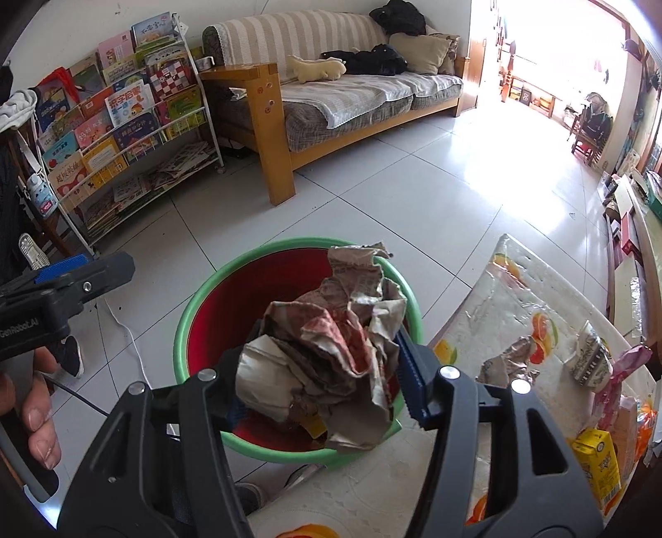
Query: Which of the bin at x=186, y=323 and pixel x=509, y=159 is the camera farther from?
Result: Pixel x=509, y=159
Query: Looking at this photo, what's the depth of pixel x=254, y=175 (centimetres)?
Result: Approx. 122.0 centimetres
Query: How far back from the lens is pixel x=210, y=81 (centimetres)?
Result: Approx. 92.4 centimetres
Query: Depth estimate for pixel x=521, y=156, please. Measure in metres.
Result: Approx. 1.426 metres
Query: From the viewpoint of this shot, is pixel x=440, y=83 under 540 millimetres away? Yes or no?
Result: No
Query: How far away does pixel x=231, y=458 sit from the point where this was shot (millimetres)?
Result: Approx. 482 millimetres
